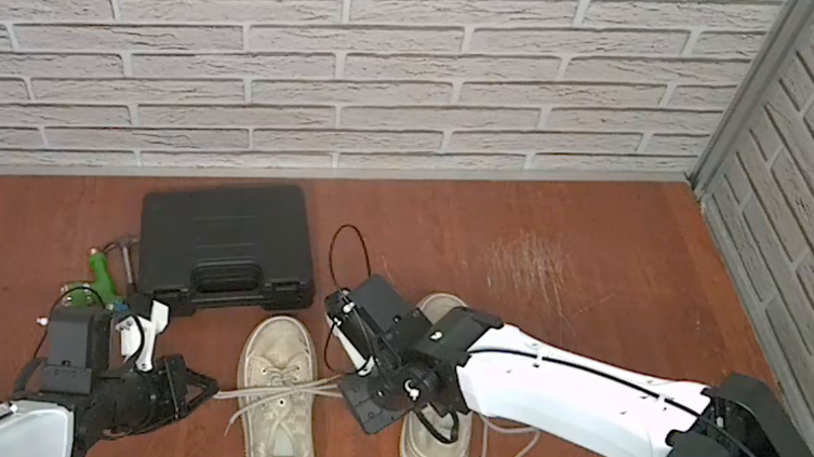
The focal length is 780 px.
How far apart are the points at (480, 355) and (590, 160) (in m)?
0.753
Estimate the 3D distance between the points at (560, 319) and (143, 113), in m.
0.675
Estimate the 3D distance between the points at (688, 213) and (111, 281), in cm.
86.8
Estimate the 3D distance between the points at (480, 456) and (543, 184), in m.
0.490
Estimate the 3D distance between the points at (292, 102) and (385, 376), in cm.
55.4
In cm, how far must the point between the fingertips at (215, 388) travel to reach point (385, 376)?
25.6
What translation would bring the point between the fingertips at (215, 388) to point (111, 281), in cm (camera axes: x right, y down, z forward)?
-16.1, -11.9, 16.8
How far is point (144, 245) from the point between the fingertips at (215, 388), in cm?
26.7
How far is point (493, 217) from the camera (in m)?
1.184
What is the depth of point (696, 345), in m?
1.048
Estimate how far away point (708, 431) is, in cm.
51.2
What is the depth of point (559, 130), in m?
1.208
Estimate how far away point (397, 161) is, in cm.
125.9
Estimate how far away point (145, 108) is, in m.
1.176
